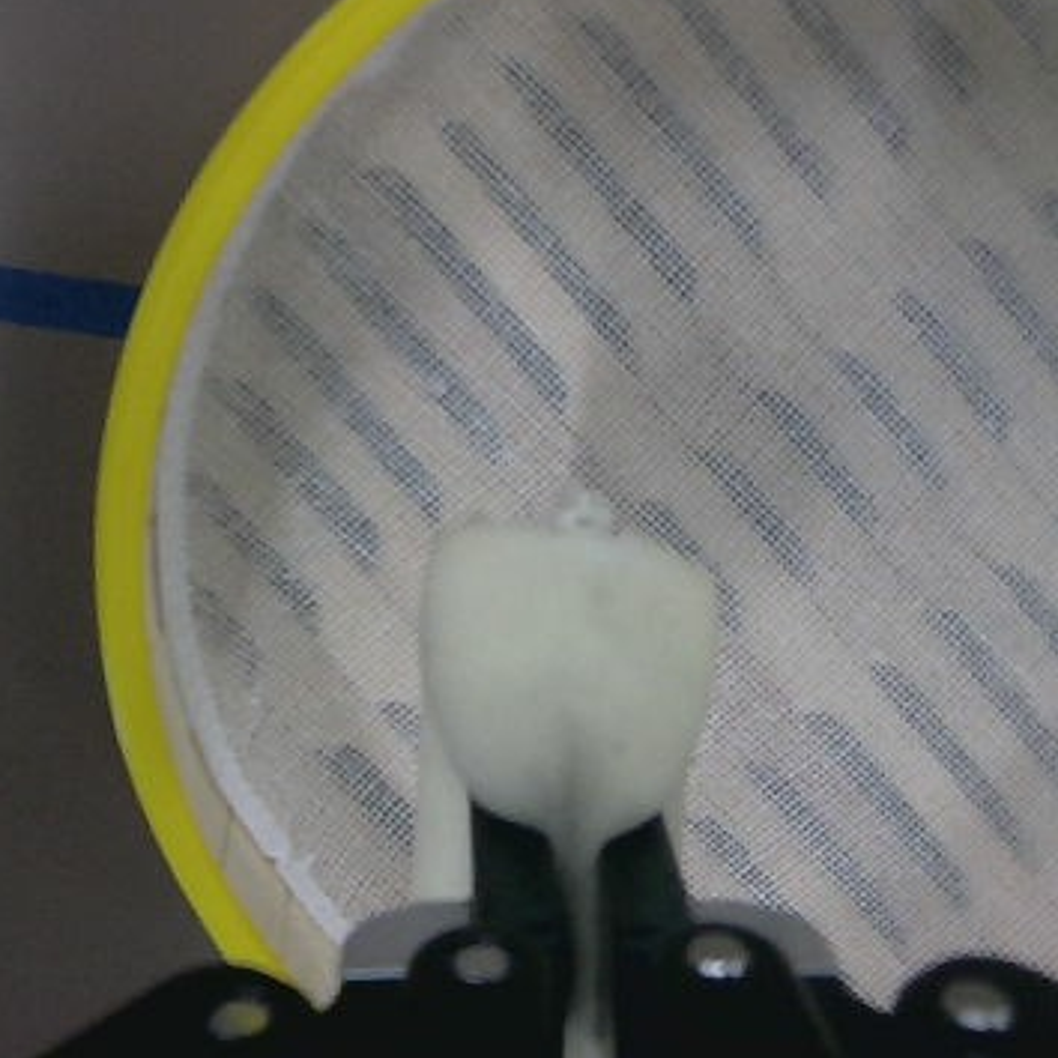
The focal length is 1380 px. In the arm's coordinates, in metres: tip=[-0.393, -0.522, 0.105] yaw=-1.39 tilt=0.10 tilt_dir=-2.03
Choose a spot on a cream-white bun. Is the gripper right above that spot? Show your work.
Cream-white bun: pixel (569, 644)
Spot straight below the gripper: (474, 569)
Offset right in the picture ~ 0.000 m
Offset up in the picture ~ 0.027 m, ignoring height (the point only appears below the landing spot because of the viewpoint)
Picture right, in the arm's axes = (cos(yaw), sin(yaw)) = (cos(-1.39), sin(-1.39)) = (0.180, -0.984)
Picture up, in the arm's axes = (-sin(yaw), cos(yaw)) = (0.984, 0.180)
Move = offset right * picture right + offset up * picture up = 0.000 * (0.180, -0.984) + 0.027 * (0.984, 0.180) = (0.027, 0.005) m
Goal = tip + move = (-0.393, -0.522) + (0.027, 0.005) = (-0.366, -0.517) m
Distance to move = sqrt(0.027**2 + 0.005**2) = 0.027 m
Lined up (within 0.02 m)? 0.027 >= 0.02, so no
